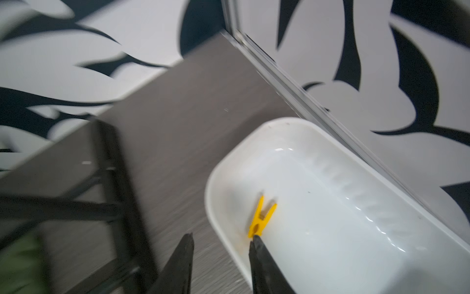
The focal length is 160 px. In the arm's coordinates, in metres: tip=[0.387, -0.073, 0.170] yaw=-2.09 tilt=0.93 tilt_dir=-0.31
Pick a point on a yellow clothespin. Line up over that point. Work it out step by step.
Yellow clothespin: at (260, 222)
Where the gripper would land: (256, 236)
Offset right in the image ≈ 0.007 m
Offset up in the image ≈ 0.016 m
Image right, in the arm's axes = (cos(yaw), sin(yaw)) = (cos(-2.09), sin(-2.09)) = (-0.496, -0.868)
Image up, in the arm's axes = (-sin(yaw), cos(yaw)) = (0.868, -0.496)
Move = offset right * image right + offset up * image up = 0.007 * (-0.496, -0.868) + 0.016 * (0.868, -0.496) = (0.010, -0.014) m
Goal = tip + move = (0.387, -0.073) + (0.010, -0.014) = (0.397, -0.087) m
Distance to move = sqrt(0.010^2 + (-0.014)^2) = 0.017 m
Lined up to begin with (within 0.02 m)? 0.017 < 0.02, so yes
